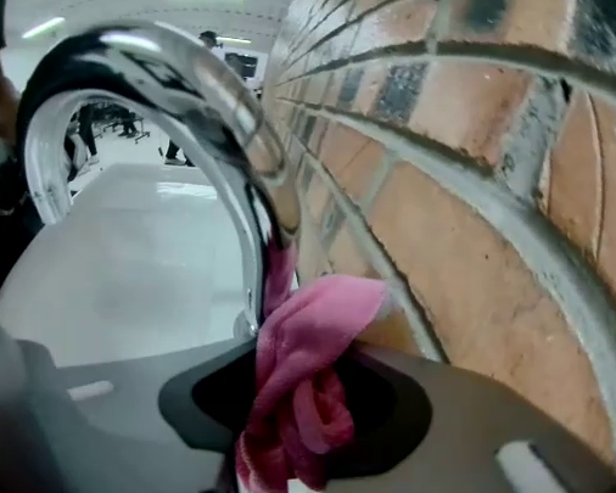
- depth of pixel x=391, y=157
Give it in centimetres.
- 10.6 cm.
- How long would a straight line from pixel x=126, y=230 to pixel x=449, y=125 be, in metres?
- 0.495 m.
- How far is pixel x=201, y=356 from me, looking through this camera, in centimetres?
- 6.1 cm.
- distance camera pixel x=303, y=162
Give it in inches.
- 10.7 in.
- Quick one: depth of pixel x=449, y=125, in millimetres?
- 67 mm.
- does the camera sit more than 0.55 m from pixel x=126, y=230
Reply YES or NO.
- NO.
